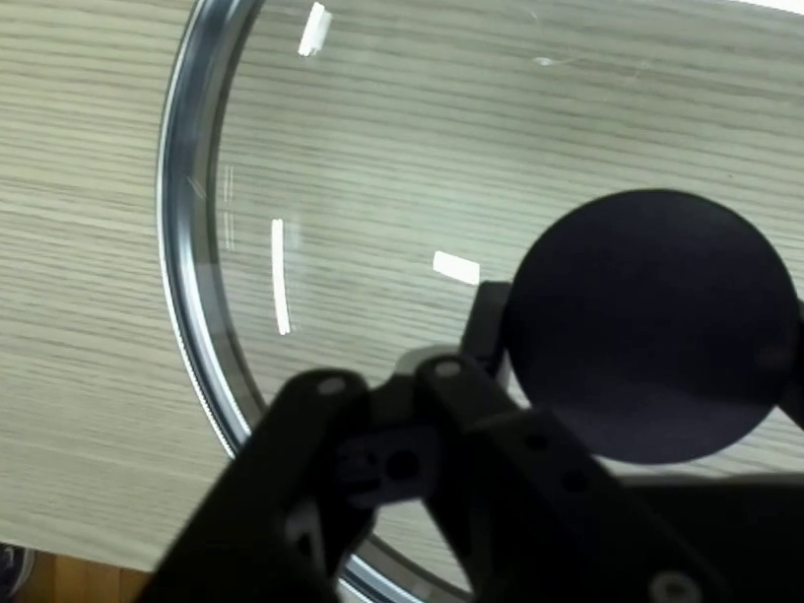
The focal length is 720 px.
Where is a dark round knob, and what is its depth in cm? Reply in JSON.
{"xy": [653, 313], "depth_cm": 13.6}
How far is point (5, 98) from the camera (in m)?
0.27
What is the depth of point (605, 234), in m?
0.14
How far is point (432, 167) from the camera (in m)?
0.27
